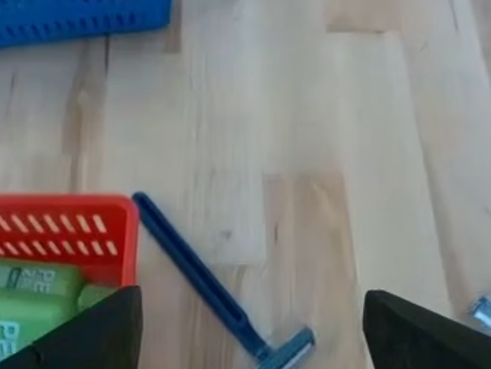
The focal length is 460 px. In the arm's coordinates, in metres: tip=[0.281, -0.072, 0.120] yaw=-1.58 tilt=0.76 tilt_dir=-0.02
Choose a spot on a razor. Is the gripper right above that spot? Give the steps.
Razor: at (223, 301)
Where the gripper would land: (234, 363)
Offset right in the image ≈ -0.004 m
Offset up in the image ≈ 0.027 m
Image right, in the arm's axes = (cos(yaw), sin(yaw)) = (cos(-1.58), sin(-1.58)) = (-0.009, -1.000)
Image up, in the arm's axes = (-sin(yaw), cos(yaw)) = (1.000, -0.009)
Move = offset right × image right + offset up × image up = -0.004 × (-0.009, -1.000) + 0.027 × (1.000, -0.009) = (0.027, 0.004) m
Target = tip + move = (0.281, -0.072) + (0.027, 0.004) = (0.308, -0.068) m
Length of the move = √(0.027² + 0.004²) = 0.027 m
Lined up (within 0.02 m)? 0.027 ≥ 0.02, so no
